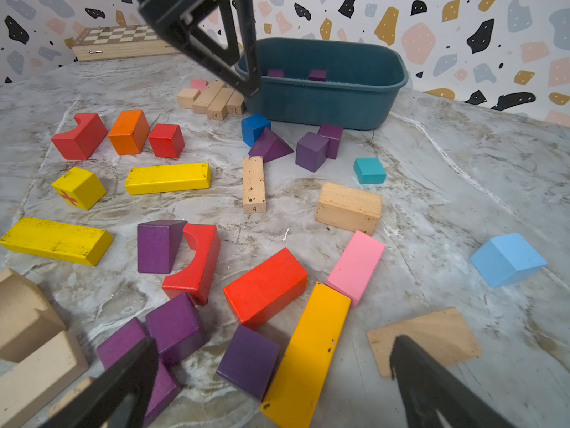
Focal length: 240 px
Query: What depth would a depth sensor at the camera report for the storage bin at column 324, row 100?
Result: That's 31.5 cm.
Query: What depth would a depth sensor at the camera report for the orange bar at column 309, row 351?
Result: That's 16.4 cm.
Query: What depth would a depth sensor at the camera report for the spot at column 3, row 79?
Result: That's 47.7 cm.
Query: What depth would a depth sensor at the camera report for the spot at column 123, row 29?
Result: That's 55.6 cm.
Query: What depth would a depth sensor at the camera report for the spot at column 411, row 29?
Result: That's 44.4 cm.
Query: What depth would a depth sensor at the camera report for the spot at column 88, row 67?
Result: That's 48.9 cm.
